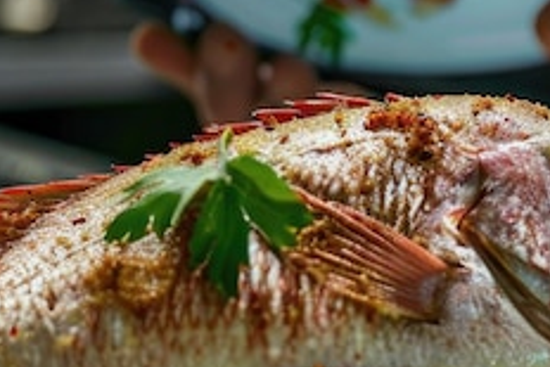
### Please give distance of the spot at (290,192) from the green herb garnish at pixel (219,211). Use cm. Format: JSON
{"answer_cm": 1.6}

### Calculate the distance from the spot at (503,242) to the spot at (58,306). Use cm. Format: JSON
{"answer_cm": 10.0}

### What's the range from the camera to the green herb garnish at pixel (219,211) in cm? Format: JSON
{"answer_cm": 59.6}

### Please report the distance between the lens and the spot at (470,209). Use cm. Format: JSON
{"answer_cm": 60.9}

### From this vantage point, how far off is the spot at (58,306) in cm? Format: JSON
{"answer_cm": 60.1}

